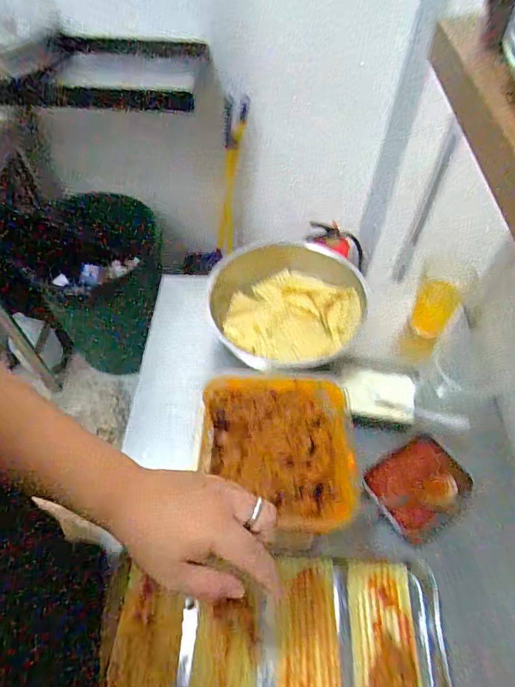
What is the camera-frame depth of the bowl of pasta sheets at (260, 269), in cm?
75.8
